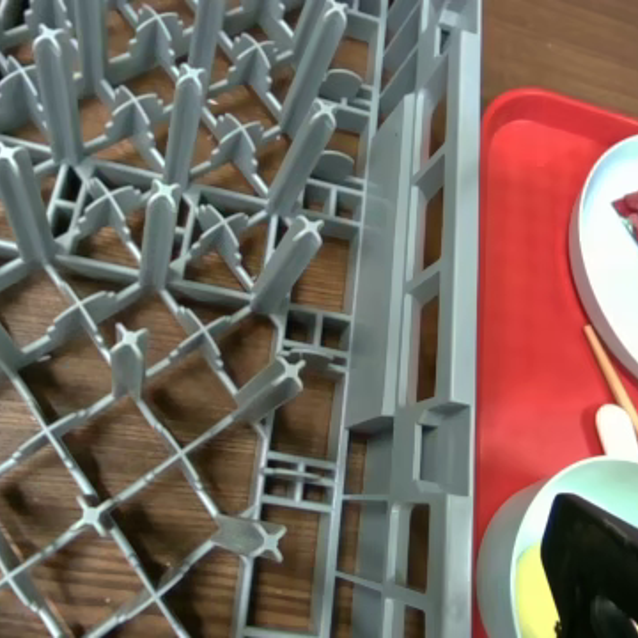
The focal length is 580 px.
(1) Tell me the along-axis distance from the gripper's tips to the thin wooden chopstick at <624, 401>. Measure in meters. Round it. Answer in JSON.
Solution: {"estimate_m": 0.19}
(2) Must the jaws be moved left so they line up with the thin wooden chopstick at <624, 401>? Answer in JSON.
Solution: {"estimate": false}
